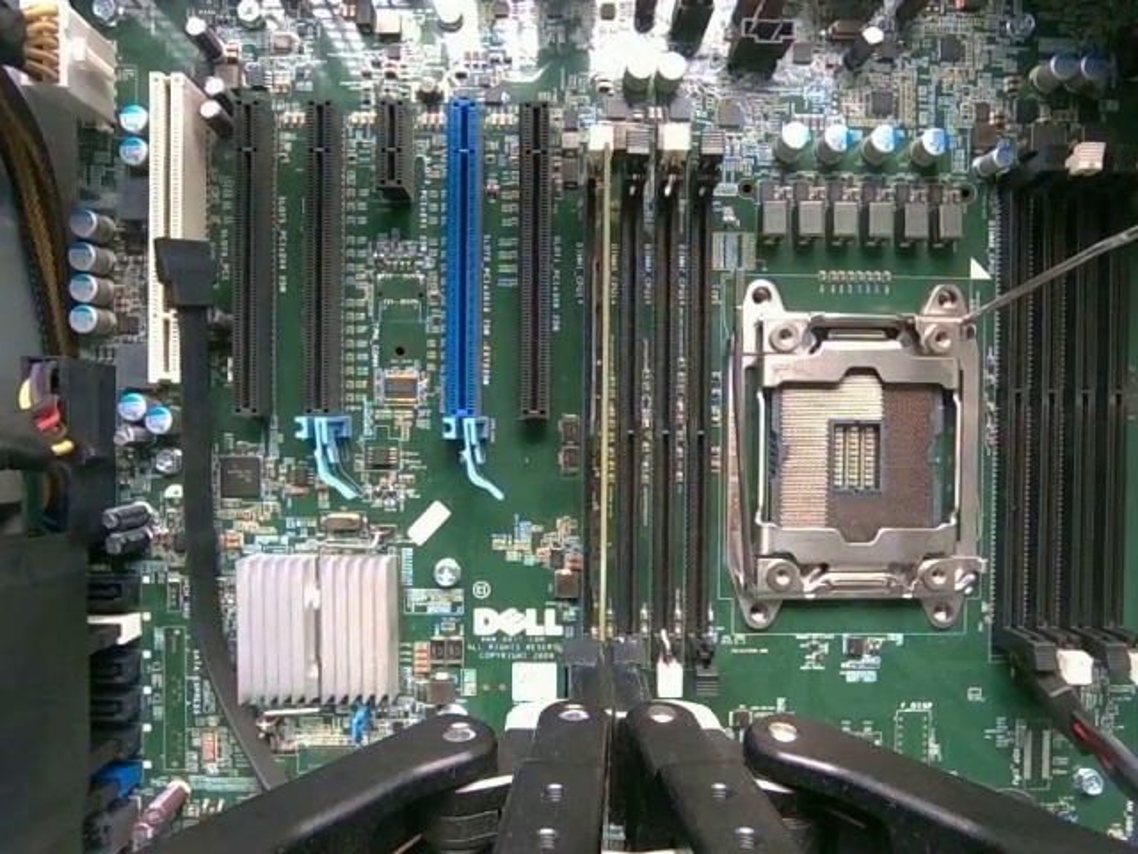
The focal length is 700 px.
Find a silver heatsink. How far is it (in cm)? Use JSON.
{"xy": [317, 618], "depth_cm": 20.3}
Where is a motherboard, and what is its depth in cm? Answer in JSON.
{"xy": [543, 196], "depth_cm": 20.5}
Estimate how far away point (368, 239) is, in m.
0.210
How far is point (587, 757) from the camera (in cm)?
9.5
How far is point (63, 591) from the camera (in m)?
0.177
